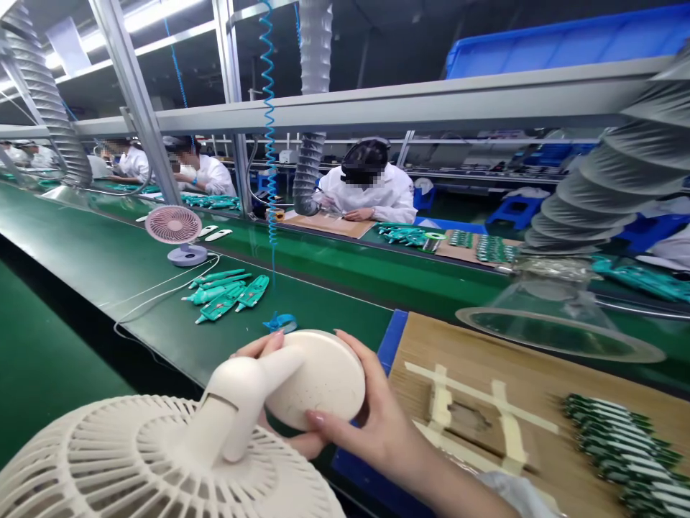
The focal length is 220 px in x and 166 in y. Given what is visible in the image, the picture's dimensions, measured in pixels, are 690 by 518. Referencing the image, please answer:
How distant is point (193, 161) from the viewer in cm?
127.0

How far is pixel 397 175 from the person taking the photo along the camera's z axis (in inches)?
45.37

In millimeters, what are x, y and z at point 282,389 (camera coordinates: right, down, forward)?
(-61, 167, 212)

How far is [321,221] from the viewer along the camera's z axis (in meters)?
1.038

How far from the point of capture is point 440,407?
352 millimetres

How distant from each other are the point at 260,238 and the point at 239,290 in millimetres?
626

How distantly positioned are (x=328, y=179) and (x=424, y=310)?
3.271 feet

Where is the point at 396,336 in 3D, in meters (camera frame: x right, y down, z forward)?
(0.090, 0.195, 0.474)

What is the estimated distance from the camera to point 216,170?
1333 millimetres

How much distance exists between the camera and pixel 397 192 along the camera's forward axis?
117.2cm

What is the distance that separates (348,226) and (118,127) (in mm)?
1029

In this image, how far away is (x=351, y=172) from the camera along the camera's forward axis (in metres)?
1.011

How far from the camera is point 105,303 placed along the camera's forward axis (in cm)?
40.6

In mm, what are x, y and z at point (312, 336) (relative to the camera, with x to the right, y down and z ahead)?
(-34, 103, 225)

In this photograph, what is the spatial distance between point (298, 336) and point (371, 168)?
3.194 feet

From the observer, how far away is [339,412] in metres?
0.208
